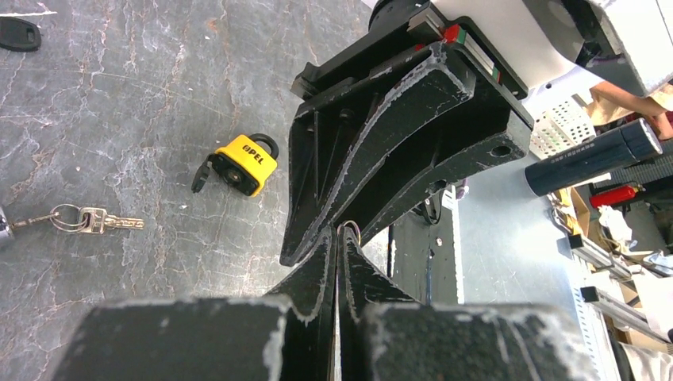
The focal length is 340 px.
The spot at pixel [640, 220] and the spot at pixel [419, 83]: which is further from the camera? Reply in plain English.
Answer:
The spot at pixel [640, 220].
How far is the spot at pixel [419, 83] located from the spot at pixel [383, 71]? Reply in plain English.
Answer:
Just about 23 mm.
what depth is the spot at pixel [542, 219] at
Reply in plain English.
Answer:
The spot at pixel [542, 219] sits about 688 mm away.
